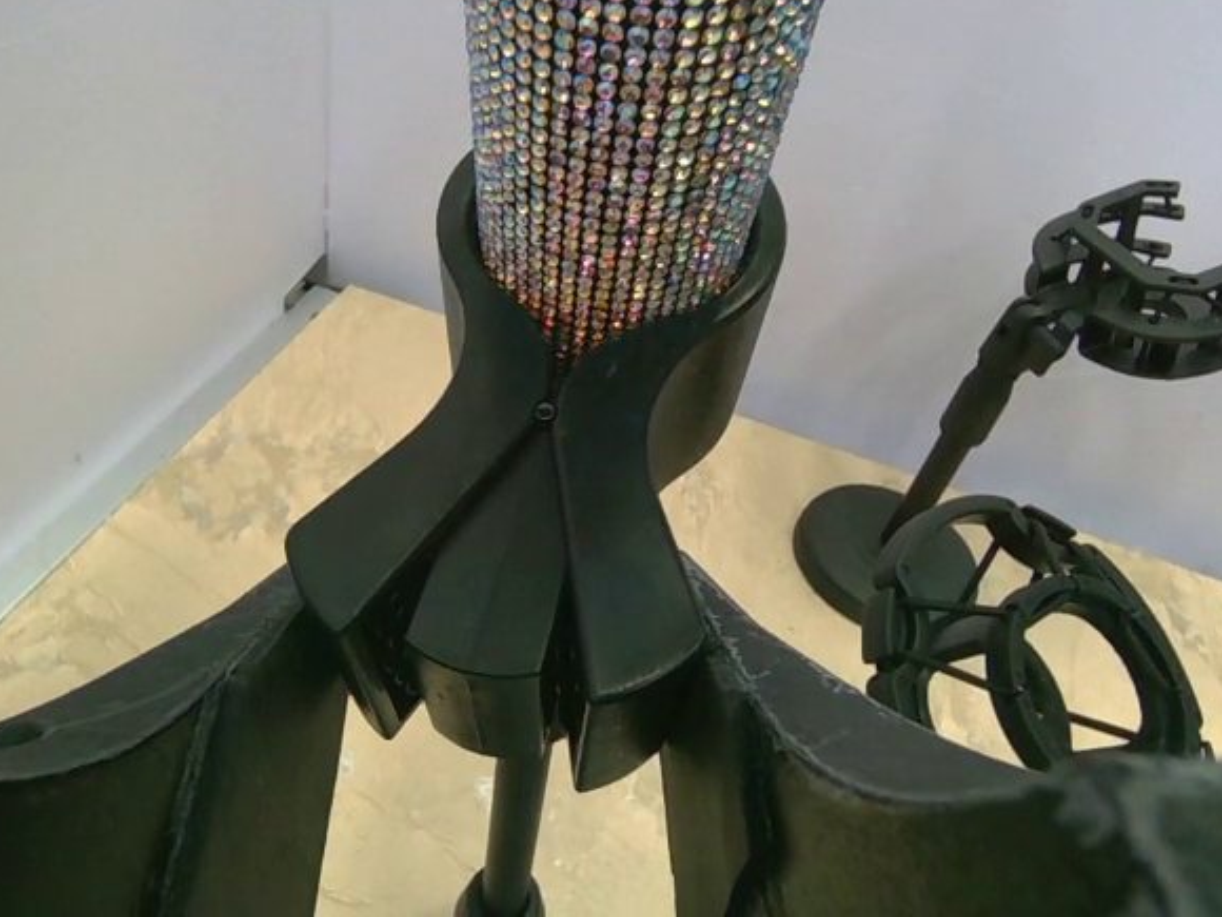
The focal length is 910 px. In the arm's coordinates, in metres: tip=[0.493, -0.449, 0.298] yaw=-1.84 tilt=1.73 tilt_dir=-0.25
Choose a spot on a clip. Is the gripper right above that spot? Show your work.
Clip: at (555, 517)
Going straight down, the gripper lands at: (506, 567)
Gap right in the picture ~ 0.004 m
Gap up in the picture ~ -0.026 m (measured parallel to the ground, though from here the point appears above the landing spot)
Picture right, in the arm's axes = (cos(yaw), sin(yaw)) = (cos(-1.84), sin(-1.84)) = (-0.266, -0.964)
Picture up, in the arm's axes = (-sin(yaw), cos(yaw)) = (0.964, -0.266)
Move = gap right * picture right + gap up * picture up = 0.004 * (-0.266, -0.964) + (-0.026) * (0.964, -0.266) = (-0.026, 0.003) m
Target = tip + move = (0.493, -0.449) + (-0.026, 0.003) = (0.467, -0.446) m
Distance to move = sqrt((-0.026)**2 + 0.003**2) = 0.026 m
Lined up (within 0.02 m)? 0.026 >= 0.02, so no
